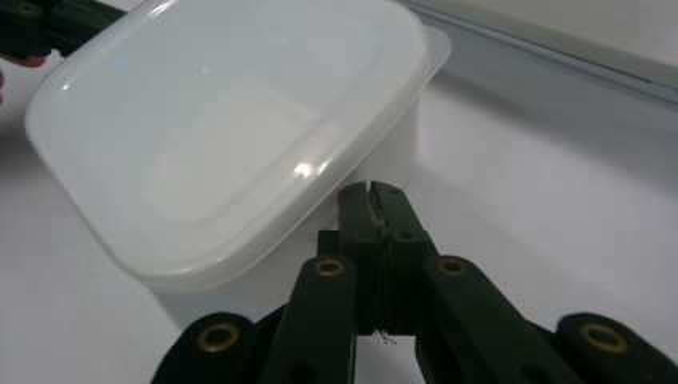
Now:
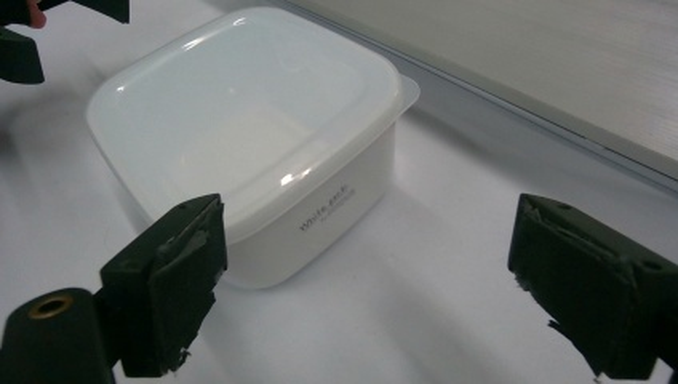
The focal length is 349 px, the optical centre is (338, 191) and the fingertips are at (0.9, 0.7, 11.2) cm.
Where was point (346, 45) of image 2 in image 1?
out of view
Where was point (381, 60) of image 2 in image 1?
[398, 8]
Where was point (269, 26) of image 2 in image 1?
out of view
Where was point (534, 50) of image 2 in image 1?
out of view
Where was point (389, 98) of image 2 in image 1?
[414, 58]
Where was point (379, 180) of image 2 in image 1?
[404, 160]
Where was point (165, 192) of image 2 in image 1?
[137, 222]
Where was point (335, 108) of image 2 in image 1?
[344, 77]
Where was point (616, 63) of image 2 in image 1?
out of view
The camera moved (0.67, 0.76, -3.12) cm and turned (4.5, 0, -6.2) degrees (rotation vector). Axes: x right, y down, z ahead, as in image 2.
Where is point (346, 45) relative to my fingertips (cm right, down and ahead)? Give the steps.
Match in image 1: out of view, so can't triangulate
Depth ≈ 15.7 cm
Right of the camera = (x − centre x) × depth / focal length = (346 − 338) × 15.7 / 349 = 0.4 cm
Down from the camera = (y − centre y) × depth / focal length = (45 − 191) × 15.7 / 349 = -6.6 cm
Offset = (right, down, depth) − fingertips = (0.4, -6.6, 15.7) − (0.9, 0.7, 11.2) = (-0.5, -7.3, 4.5) cm
Would closing now pinch that exact spot? no
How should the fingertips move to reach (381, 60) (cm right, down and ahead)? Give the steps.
Match in image 1: (398, 8)
Lens distortion: small
With the camera's turn undone = (398, 8) rotated by (-4.5, 0, 6.2) degrees = (413, 49)
Parallax in x = 413 − 381 = 32 px
Pixels from centre = 413 − 338 = 75 px
Depth = (focal length × move right − pixels from centre × move ahead) / parallax = (349 × 0.67 − 75 × (-3.12)) / 32 = (233.83 − (-234)) / 32 = 467.83 / 32 = 14.6 cm
Right of the camera = (x − centre x) × depth / focal length = (381 − 338) × 14.6 / 349 = 1.8 cm
Down from the camera = (y − centre y) × depth / focal length = (60 − 191) × 14.6 / 349 = -5.5 cm
Offset = (right, down, depth) − fingertips = (1.8, -5.5, 14.6) − (0.9, 0.7, 11.2) = (0.9, -6.2, 3.4) cm
Would closing now pinch that exact spot? no
